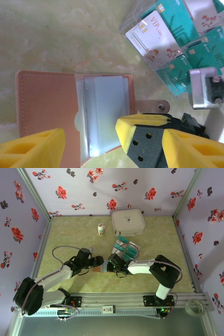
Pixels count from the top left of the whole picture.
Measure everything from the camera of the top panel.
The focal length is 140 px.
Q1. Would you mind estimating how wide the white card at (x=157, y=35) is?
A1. about 54 mm

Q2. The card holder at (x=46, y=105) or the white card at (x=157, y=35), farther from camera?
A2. the white card

